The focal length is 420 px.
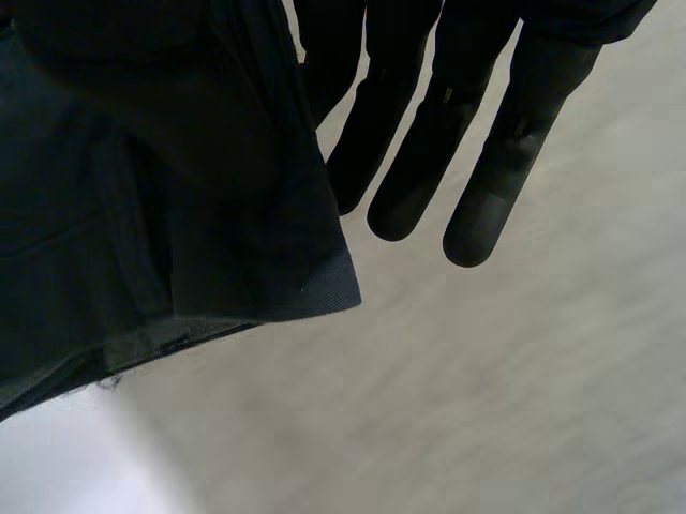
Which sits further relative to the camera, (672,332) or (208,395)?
(208,395)

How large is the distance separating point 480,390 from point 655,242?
20.8cm

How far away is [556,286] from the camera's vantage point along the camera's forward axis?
1.266ft

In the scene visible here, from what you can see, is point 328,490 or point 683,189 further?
point 328,490

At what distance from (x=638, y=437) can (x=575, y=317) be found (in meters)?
0.16

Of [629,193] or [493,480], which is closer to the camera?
[629,193]

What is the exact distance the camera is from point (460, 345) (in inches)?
16.17

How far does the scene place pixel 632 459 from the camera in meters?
0.44

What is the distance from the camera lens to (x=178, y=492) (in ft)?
1.49

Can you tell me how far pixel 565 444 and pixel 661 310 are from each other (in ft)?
0.55

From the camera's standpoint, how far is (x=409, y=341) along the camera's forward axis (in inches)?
16.30

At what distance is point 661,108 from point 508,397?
29.0cm

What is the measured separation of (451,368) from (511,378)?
60mm

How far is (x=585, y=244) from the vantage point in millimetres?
372

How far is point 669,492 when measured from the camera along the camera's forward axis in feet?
1.44

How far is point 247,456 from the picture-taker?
47.9 cm

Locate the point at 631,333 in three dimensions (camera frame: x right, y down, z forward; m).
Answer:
(0.275, 0.075, 0.393)

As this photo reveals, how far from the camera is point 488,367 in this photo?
415 mm

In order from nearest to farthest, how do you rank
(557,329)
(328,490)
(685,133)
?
1. (685,133)
2. (557,329)
3. (328,490)

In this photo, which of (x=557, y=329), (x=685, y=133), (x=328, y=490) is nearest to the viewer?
(x=685, y=133)

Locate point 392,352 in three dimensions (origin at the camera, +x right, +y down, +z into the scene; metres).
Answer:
(0.053, 0.099, 0.419)

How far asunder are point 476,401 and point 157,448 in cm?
34.9

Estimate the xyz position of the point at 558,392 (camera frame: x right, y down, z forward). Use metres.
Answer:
(0.219, 0.139, 0.418)
